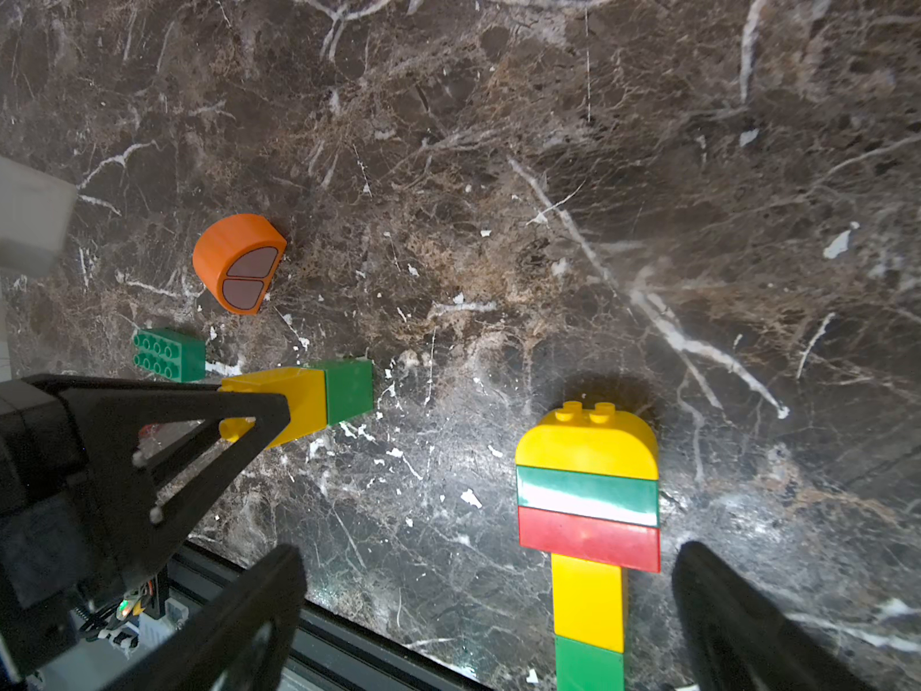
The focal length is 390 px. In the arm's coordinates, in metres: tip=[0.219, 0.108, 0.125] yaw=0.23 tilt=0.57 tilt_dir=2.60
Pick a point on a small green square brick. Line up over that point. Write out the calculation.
Small green square brick: at (588, 665)
Where the gripper would land: (572, 449)
Error right in the image ~ 0.009 m
Error up in the image ~ -0.097 m
Image right, in the arm's axes = (cos(yaw), sin(yaw)) = (cos(0.23), sin(0.23)) = (0.974, 0.228)
Image up, in the arm's axes = (-sin(yaw), cos(yaw)) = (-0.228, 0.974)
Move = error right * image right + error up * image up = 0.009 * (0.974, 0.228) + (-0.097) * (-0.228, 0.974) = (0.031, -0.092) m
Goal = tip + move = (0.219, 0.108) + (0.031, -0.092) = (0.250, 0.016) m
Length of the move = sqrt(0.031**2 + (-0.092)**2) = 0.097 m
Lined up before the move (within 0.02 m)? 0.097 >= 0.02, so no
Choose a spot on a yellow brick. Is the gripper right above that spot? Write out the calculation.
Yellow brick: at (588, 584)
Where the gripper would land: (572, 449)
Error right in the image ~ 0.008 m
Error up in the image ~ -0.058 m
Image right, in the arm's axes = (cos(yaw), sin(yaw)) = (cos(0.23), sin(0.23)) = (0.974, 0.228)
Image up, in the arm's axes = (-sin(yaw), cos(yaw)) = (-0.228, 0.974)
Move = error right * image right + error up * image up = 0.008 * (0.974, 0.228) + (-0.058) * (-0.228, 0.974) = (0.021, -0.055) m
Goal = tip + move = (0.219, 0.108) + (0.021, -0.055) = (0.240, 0.053) m
Length of the move = sqrt(0.021**2 + (-0.055)**2) = 0.059 m
Lined up (within 0.02 m)? 0.059 >= 0.02, so no
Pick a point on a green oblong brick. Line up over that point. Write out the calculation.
Green oblong brick: at (623, 500)
Where the gripper would land: (572, 449)
Error right in the image ~ 0.022 m
Error up in the image ~ -0.019 m
Image right, in the arm's axes = (cos(yaw), sin(yaw)) = (cos(0.23), sin(0.23)) = (0.974, 0.228)
Image up, in the arm's axes = (-sin(yaw), cos(yaw)) = (-0.228, 0.974)
Move = error right * image right + error up * image up = 0.022 * (0.974, 0.228) + (-0.019) * (-0.228, 0.974) = (0.026, -0.013) m
Goal = tip + move = (0.219, 0.108) + (0.026, -0.013) = (0.245, 0.095) m
Length of the move = sqrt(0.026**2 + (-0.013)**2) = 0.029 m
Lined up before the move (within 0.02 m)? 0.029 >= 0.02, so no
